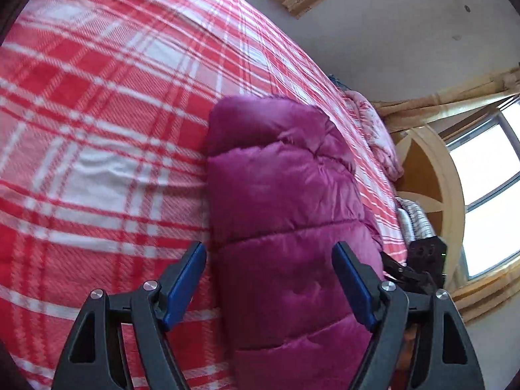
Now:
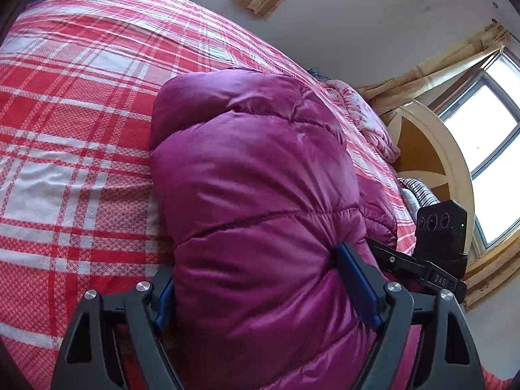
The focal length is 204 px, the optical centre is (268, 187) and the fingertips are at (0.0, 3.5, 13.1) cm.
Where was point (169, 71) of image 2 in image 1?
[216, 73]
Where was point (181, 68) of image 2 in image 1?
[225, 70]
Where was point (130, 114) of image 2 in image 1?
[185, 115]
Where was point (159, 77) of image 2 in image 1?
[208, 79]
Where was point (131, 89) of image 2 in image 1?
[185, 88]
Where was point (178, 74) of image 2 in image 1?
[224, 80]
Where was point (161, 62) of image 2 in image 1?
[208, 61]
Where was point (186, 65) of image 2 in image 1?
[229, 67]
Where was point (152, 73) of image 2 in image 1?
[202, 73]
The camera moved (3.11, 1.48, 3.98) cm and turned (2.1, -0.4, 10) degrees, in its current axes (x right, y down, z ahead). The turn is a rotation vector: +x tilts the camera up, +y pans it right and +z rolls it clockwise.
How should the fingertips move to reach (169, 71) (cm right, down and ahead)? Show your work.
Same point in image 1: (216, 73)
Lens distortion: too large to triangulate
Estimated depth ≈ 20.5 cm
Right of the camera ≈ -12.6 cm
Down from the camera ≈ -14.7 cm
From the fingertips = (right, down, depth) − fingertips = (-12.6, -14.7, 20.5) − (0.0, 3.5, 13.1) = (-12.6, -18.2, 7.4) cm
If I closed now, would that point be between the fingertips? no
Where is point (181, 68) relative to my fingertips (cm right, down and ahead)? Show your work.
Same point in image 1: (225, 70)
Lens distortion: too large to triangulate
Estimated depth ≈ 22.7 cm
Right of the camera ≈ -12.0 cm
Down from the camera ≈ -16.5 cm
From the fingertips = (right, down, depth) − fingertips = (-12.0, -16.5, 22.7) − (0.0, 3.5, 13.1) = (-12.0, -20.0, 9.6) cm
If I closed now, would that point be between the fingertips? no
